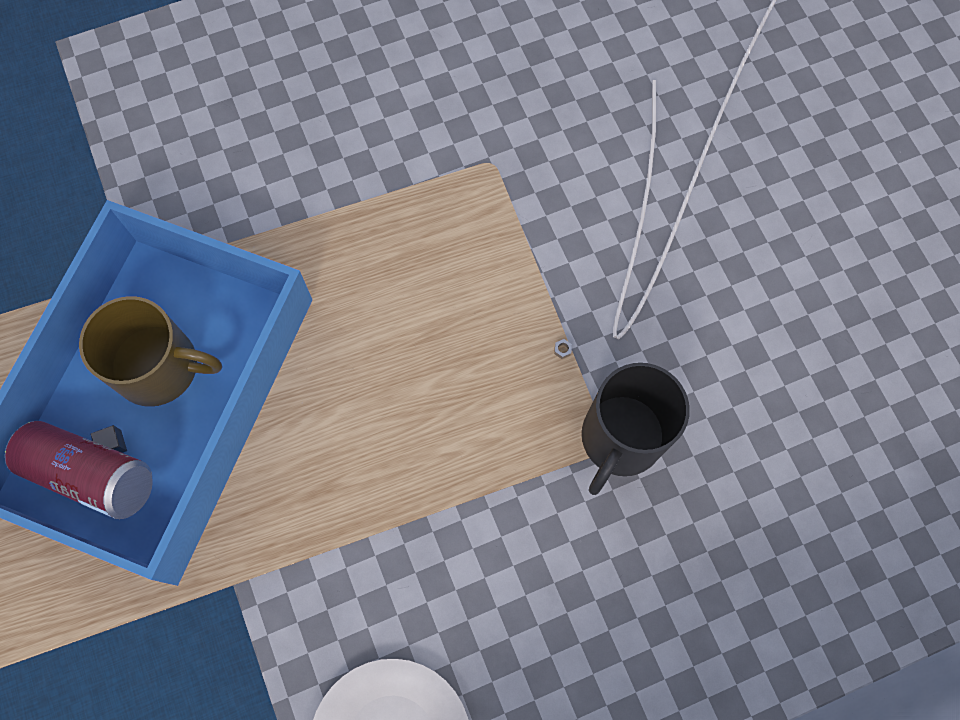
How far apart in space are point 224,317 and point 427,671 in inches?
15.48

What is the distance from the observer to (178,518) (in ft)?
2.583

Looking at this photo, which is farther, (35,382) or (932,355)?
(932,355)

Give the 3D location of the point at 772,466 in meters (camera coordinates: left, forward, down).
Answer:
(-0.280, 0.885, 0.102)

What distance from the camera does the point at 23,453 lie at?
2.683 ft

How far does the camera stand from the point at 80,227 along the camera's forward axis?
5.677 ft

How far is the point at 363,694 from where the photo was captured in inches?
31.93

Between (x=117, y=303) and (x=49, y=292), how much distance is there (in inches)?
38.03

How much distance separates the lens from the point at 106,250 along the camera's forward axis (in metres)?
0.893

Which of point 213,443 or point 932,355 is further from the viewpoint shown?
point 932,355

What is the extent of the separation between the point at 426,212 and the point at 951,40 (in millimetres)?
622

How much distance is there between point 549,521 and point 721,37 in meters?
0.575

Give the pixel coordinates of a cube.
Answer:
[110, 438]

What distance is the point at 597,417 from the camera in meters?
0.787

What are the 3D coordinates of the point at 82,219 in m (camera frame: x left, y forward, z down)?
(0.747, 1.735, -0.264)

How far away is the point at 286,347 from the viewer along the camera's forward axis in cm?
90.1

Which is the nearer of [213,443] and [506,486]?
[213,443]

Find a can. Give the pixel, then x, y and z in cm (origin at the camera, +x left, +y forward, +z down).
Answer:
(79, 469), at (34.3, 79.1, 9.4)

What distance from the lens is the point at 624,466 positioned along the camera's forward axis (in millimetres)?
835
